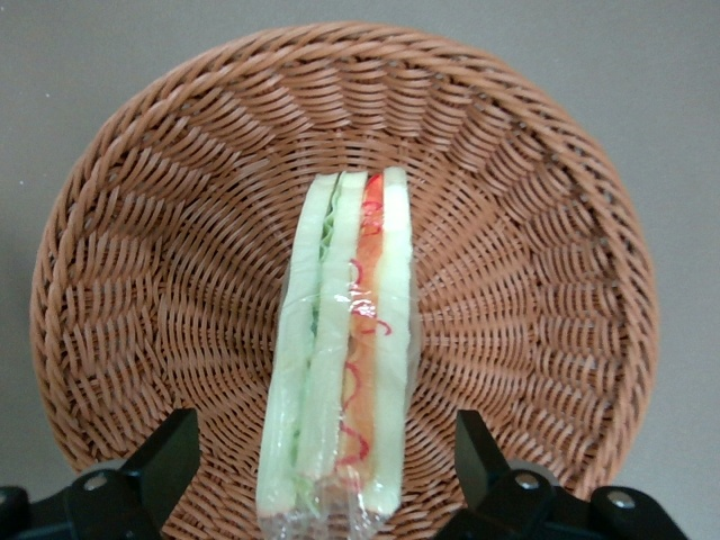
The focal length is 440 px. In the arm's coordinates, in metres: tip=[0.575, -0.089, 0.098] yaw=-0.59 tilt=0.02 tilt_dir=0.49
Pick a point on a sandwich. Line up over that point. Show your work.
Sandwich: at (343, 350)
Going straight down, the gripper lands at: (330, 415)
Gap right in the image ≈ 0.006 m
Gap up in the image ≈ 0.027 m
Image right, in the arm's axes = (cos(yaw), sin(yaw)) = (cos(-0.59), sin(-0.59)) = (0.831, -0.556)
Image up, in the arm's axes = (-sin(yaw), cos(yaw)) = (0.556, 0.831)
Move = gap right × image right + gap up × image up = 0.006 × (0.831, -0.556) + 0.027 × (0.556, 0.831) = (0.020, 0.019) m
New position = tip + move = (0.575, -0.089) + (0.020, 0.019) = (0.595, -0.070) m
Distance to move = √(0.020² + 0.019²) = 0.028 m
Lined up to begin with (within 0.02 m)? 0.028 ≥ 0.02, so no
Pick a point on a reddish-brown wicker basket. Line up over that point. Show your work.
Reddish-brown wicker basket: at (146, 246)
Going straight down, the gripper lands at: (330, 415)
Gap right in the image ≈ -0.100 m
Gap up in the image ≈ 0.057 m
Image right, in the arm's axes = (cos(yaw), sin(yaw)) = (cos(-0.59), sin(-0.59)) = (0.831, -0.556)
Image up, in the arm's axes = (-sin(yaw), cos(yaw)) = (0.556, 0.831)
Move = gap right × image right + gap up × image up = -0.100 × (0.831, -0.556) + 0.057 × (0.556, 0.831) = (-0.051, 0.103) m
New position = tip + move = (0.575, -0.089) + (-0.051, 0.103) = (0.524, 0.014) m
Distance to move = √((-0.051)² + 0.103²) = 0.115 m
Lined up to begin with (within 0.02 m)? 0.115 ≥ 0.02, so no
